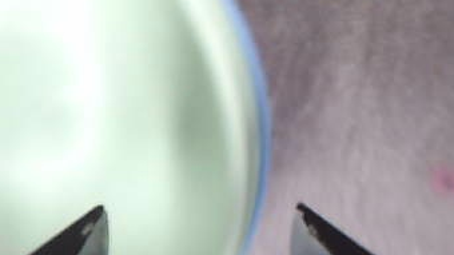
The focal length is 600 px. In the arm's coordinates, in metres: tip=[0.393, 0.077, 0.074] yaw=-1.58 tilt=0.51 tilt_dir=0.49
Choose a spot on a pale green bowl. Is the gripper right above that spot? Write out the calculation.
Pale green bowl: at (6, 54)
Going straight down, the gripper lands at: (225, 210)
Error right in the image ≈ -0.079 m
Error up in the image ≈ 0.046 m
Image right, in the arm's axes = (cos(yaw), sin(yaw)) = (cos(-1.58), sin(-1.58)) = (-0.009, -1.000)
Image up, in the arm's axes = (-sin(yaw), cos(yaw)) = (1.000, -0.009)
Move = error right × image right + error up × image up = -0.079 × (-0.009, -1.000) + 0.046 × (1.000, -0.009) = (0.047, 0.079) m
Goal = tip + move = (0.393, 0.077) + (0.047, 0.079) = (0.440, 0.156) m
Distance to move = √(0.047² + 0.079²) = 0.092 m
Lined up (within 0.02 m)? 0.092 ≥ 0.02, so no
